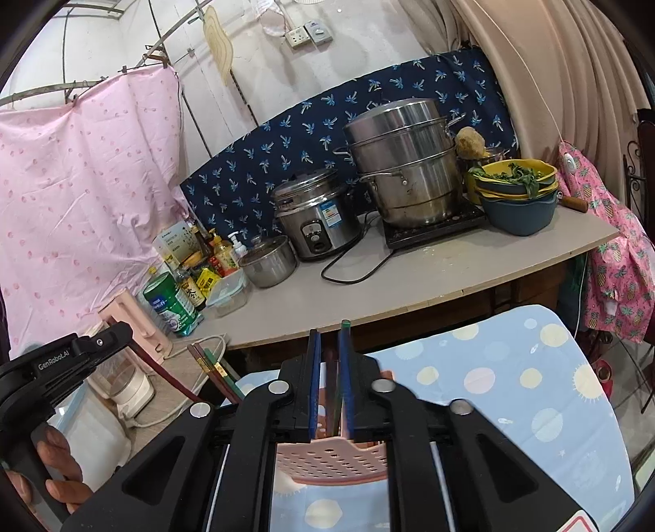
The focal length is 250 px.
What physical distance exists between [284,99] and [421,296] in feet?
3.155

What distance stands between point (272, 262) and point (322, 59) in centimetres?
87.2

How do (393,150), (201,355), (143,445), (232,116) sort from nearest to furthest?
(201,355)
(143,445)
(393,150)
(232,116)

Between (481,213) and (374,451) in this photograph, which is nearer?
(374,451)

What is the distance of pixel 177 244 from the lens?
3.202 ft

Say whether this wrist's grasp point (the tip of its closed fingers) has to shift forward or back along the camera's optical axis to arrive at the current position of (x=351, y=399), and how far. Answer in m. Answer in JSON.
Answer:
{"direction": "back", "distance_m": 0.057}

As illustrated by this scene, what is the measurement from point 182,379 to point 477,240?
79.4cm

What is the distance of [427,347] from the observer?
401 millimetres

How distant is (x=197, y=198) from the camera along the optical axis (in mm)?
1060

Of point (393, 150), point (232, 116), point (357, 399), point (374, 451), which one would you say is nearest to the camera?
point (357, 399)

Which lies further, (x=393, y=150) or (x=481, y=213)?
(x=481, y=213)

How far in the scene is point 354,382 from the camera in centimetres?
8.0

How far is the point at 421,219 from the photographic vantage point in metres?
0.608

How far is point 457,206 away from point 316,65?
0.814 meters

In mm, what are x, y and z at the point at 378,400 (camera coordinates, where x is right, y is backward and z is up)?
(15, -70, -39)

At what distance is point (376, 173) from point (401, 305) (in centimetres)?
32.2

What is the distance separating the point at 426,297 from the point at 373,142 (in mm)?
375

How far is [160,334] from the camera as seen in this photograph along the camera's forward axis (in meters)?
0.636

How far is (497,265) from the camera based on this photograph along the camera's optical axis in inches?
17.35

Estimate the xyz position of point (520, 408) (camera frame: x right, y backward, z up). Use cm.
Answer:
(24.7, -22.4, -17.3)

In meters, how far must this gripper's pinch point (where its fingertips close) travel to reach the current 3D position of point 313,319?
0.434

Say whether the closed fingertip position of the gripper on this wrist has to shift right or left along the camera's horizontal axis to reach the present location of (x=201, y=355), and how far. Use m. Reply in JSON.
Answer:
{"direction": "left", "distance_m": 0.148}

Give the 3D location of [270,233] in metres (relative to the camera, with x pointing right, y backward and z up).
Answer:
(-0.271, -1.149, 0.194)

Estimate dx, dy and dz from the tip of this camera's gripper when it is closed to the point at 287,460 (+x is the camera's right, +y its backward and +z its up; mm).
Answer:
(-46, -89, -163)

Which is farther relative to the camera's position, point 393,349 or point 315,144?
point 315,144

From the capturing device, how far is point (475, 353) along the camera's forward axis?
0.339 m

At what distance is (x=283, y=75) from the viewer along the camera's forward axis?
32.35 inches
